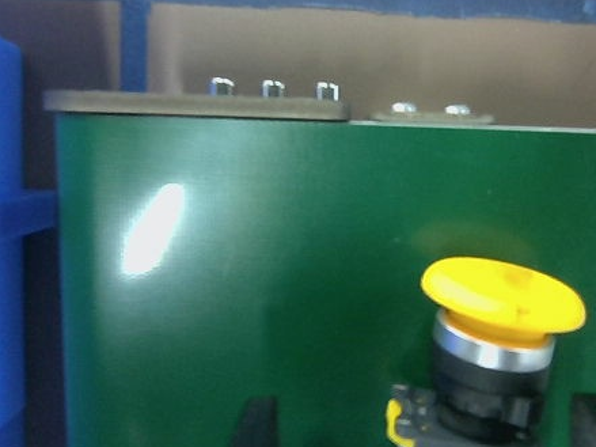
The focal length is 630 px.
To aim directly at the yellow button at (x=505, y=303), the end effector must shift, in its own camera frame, up.
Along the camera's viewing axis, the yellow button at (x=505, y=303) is 15.3 cm out.
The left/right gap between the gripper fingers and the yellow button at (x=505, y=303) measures 2.0 cm to the right.
